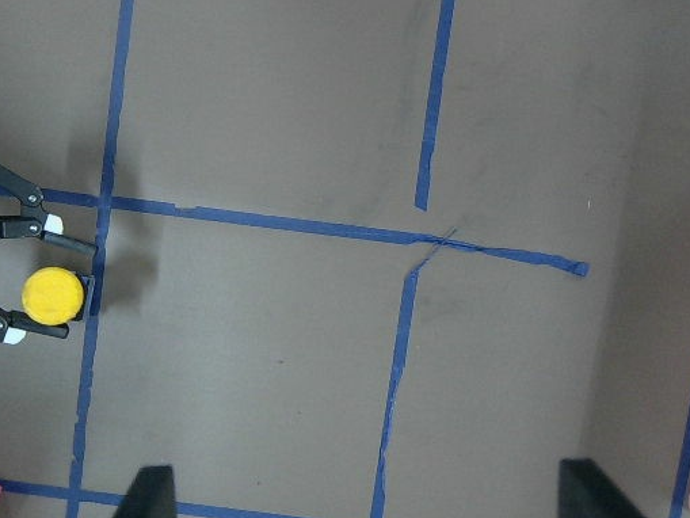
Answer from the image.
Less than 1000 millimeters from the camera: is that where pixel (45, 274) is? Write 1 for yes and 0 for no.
1
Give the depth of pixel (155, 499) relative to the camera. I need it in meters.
0.128 meters
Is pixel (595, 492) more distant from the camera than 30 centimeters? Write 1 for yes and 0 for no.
0
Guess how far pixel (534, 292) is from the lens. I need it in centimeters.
49.5 centimeters
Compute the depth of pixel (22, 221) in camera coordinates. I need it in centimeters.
39.1 centimeters
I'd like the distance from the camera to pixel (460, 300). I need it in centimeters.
49.4 centimeters
